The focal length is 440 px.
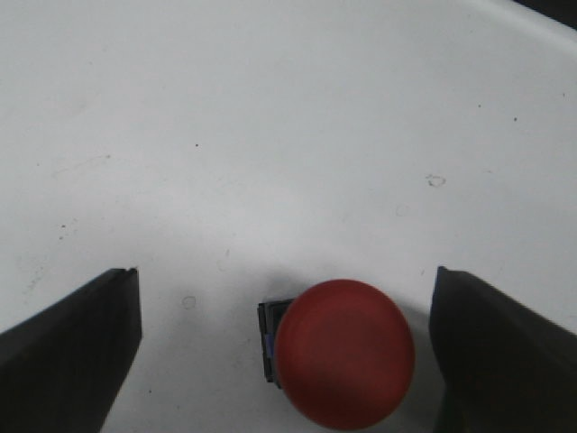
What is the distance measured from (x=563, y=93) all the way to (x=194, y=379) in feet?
0.779

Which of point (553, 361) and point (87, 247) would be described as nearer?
point (553, 361)

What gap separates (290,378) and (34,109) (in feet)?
0.545

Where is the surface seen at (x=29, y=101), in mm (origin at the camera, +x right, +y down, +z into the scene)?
(-117, -43, 201)

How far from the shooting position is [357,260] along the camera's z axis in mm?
203

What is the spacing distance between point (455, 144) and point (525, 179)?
0.128 ft

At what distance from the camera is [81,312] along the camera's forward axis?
0.263 ft

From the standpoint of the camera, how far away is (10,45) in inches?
8.13

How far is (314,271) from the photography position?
0.200 meters

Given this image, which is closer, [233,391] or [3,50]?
[233,391]

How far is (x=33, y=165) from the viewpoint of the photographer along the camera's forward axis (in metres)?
0.194

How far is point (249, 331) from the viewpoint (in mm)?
190

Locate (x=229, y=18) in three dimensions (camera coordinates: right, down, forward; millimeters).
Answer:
(-30, -90, 226)

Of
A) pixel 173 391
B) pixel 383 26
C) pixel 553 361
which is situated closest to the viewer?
pixel 553 361

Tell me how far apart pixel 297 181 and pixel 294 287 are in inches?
1.92

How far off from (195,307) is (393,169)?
0.370 ft

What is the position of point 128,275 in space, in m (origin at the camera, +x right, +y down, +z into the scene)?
(-0.036, 0.018, 0.099)

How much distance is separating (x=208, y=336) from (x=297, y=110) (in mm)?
113

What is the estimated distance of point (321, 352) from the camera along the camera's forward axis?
0.397 ft

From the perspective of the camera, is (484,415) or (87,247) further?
(87,247)

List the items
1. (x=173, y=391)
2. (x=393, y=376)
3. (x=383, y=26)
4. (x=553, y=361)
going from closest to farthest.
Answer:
(x=553, y=361), (x=393, y=376), (x=173, y=391), (x=383, y=26)

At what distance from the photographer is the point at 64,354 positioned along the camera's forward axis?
0.245 ft

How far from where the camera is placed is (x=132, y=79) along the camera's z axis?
210mm
